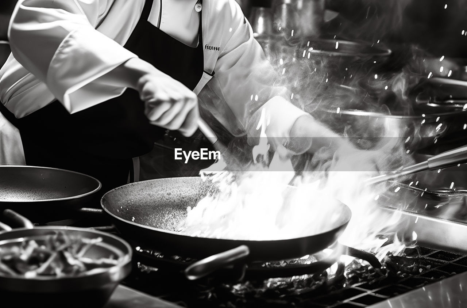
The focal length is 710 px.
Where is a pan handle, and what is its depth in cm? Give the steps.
Pixel: (216, 262)
Endpoints: (185, 275), (249, 248)
Apparent size = √((249 - 185)² + (275 - 248)²) = 69 px
Actual size ≈ 8.7 cm
Depth = focal length · actual size / apparent size = 710 · 8.7 / 69 = 89.5 cm
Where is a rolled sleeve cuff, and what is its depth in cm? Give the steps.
Pixel: (85, 68)
Endpoints: (62, 103), (106, 37)
Apparent size = √((106 - 62)² + (103 - 37)²) = 79 px
Actual size ≈ 13.5 cm
Depth = focal length · actual size / apparent size = 710 · 13.5 / 79 = 121.3 cm
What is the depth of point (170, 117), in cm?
104.2
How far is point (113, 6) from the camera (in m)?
1.487
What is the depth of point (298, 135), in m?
1.625
